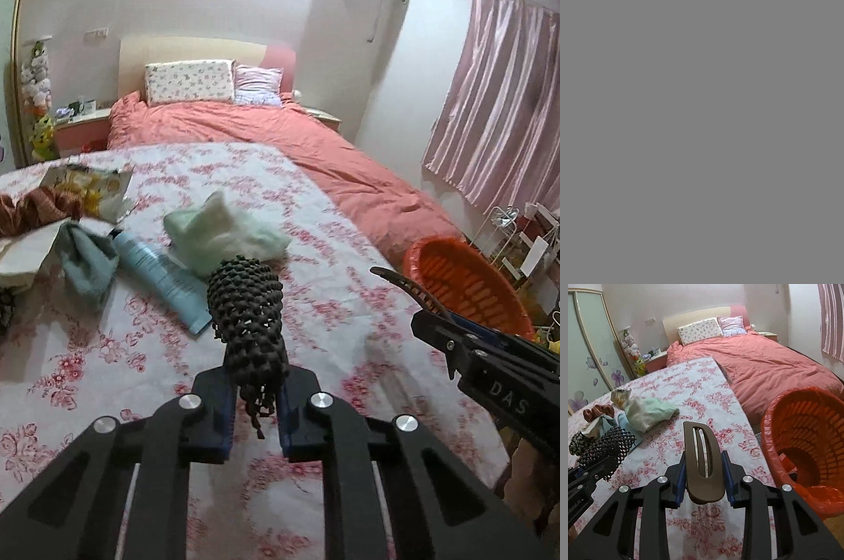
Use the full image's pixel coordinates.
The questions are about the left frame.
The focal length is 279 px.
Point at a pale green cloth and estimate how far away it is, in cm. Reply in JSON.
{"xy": [222, 231], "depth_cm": 19.7}
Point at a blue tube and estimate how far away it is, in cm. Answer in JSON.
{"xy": [163, 275], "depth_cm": 19.4}
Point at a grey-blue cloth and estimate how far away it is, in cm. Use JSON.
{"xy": [86, 262], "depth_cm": 16.6}
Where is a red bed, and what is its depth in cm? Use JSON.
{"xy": [267, 137], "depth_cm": 134.8}
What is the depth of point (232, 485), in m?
0.120
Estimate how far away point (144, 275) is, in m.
0.195
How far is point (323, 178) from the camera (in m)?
1.050
